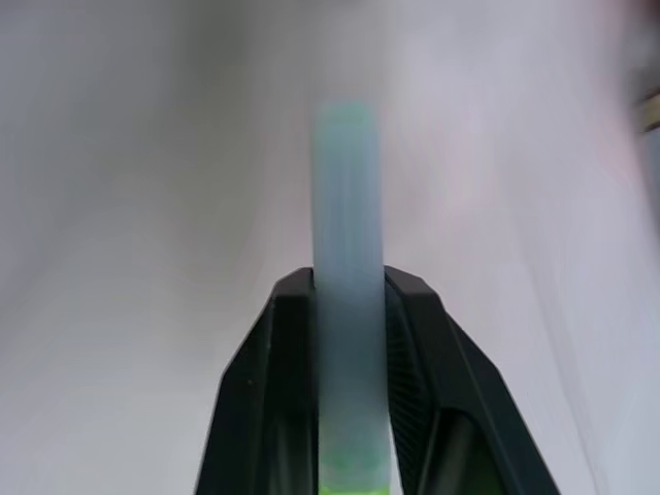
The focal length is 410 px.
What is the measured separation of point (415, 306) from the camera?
0.071 meters

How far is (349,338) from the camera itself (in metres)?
0.079

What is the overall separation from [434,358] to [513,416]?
0.013 meters

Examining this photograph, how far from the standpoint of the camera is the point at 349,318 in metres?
0.079

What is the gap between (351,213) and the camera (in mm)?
82

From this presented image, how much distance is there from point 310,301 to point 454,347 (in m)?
0.025

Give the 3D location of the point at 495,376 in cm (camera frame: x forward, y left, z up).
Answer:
(6.3, -2.7, -2.0)

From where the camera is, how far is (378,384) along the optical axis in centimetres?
7.9

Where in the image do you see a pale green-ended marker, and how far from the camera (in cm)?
(348, 228), 8.2 cm

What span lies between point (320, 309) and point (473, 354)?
0.097 ft

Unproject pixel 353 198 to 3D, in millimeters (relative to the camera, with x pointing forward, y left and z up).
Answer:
(83, -6, 10)

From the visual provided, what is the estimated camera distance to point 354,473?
0.080m

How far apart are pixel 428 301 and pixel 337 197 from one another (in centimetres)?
2.7

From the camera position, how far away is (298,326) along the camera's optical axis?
0.219 ft

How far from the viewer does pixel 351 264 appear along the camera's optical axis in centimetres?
8.1
